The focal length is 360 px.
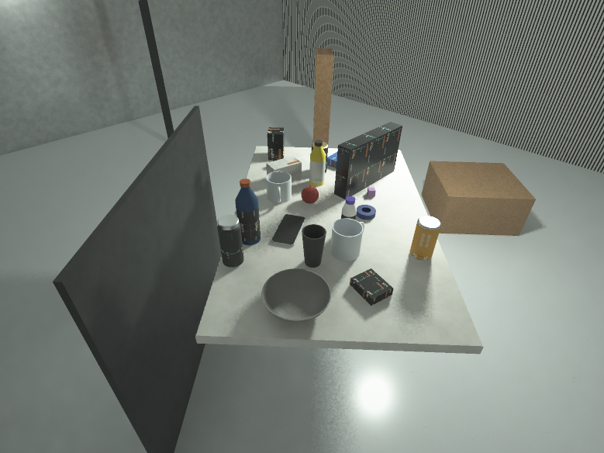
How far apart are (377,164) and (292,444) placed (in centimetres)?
117.2

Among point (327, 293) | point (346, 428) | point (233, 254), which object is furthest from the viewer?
point (346, 428)

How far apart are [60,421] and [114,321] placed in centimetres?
96.2

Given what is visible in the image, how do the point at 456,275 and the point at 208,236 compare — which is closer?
the point at 208,236

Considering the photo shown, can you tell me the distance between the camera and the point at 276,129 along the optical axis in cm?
156.5

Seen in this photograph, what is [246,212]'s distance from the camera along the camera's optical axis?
41.68 inches

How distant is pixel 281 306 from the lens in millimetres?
934

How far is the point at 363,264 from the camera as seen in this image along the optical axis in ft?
3.521

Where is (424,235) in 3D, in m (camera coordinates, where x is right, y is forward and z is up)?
(0.348, 1.033, -0.025)

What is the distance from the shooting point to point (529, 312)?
2.044m

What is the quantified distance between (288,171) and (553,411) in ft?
5.126

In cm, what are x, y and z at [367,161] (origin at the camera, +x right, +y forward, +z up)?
(24.0, 134.1, 23.9)

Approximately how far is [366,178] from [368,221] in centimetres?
22.3

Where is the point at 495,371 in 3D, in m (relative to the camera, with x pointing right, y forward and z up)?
(0.927, 1.752, -0.697)

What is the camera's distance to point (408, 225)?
4.034 ft

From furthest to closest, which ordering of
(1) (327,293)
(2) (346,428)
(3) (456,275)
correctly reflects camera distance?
1. (3) (456,275)
2. (2) (346,428)
3. (1) (327,293)

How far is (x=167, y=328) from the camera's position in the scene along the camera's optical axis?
4.403ft

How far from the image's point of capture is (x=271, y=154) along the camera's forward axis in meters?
1.584

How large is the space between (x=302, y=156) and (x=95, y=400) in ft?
4.636

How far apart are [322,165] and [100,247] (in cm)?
80.2

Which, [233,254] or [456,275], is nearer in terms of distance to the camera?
[233,254]

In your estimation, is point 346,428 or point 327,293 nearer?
point 327,293

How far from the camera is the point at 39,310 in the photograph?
79.07 inches
